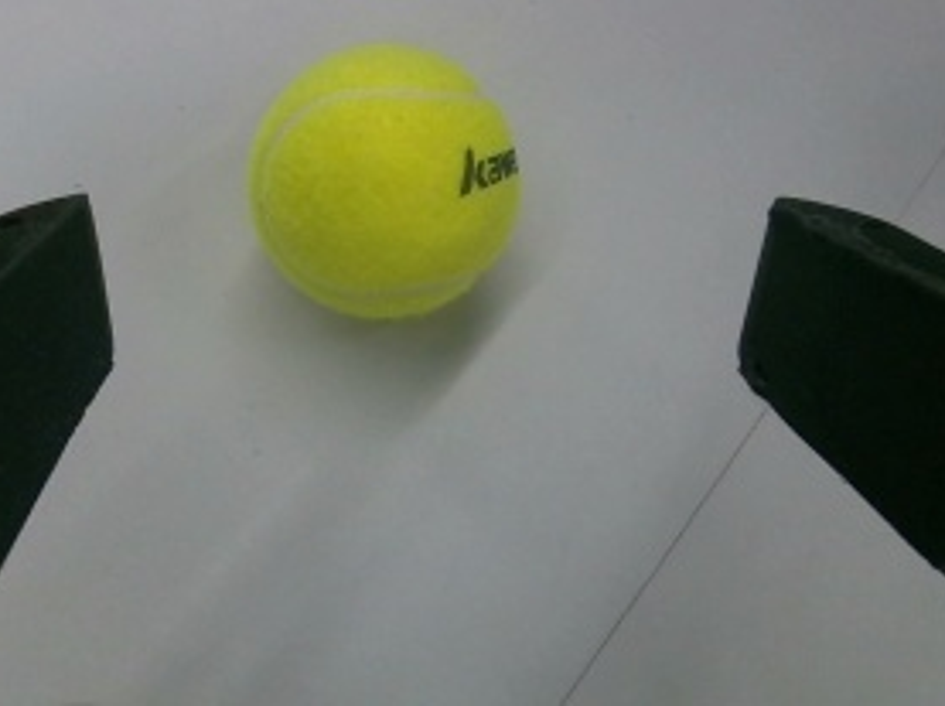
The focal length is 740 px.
The vector from the worktop at (677, 93) to the tennis ball at (387, 179) has a length of 6 inches.
The tennis ball lies at roughly 6 inches from the camera.
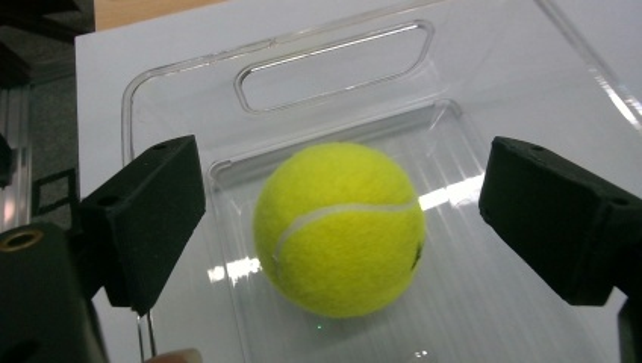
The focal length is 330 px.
The yellow tennis ball lies at roughly 4 inches from the camera.
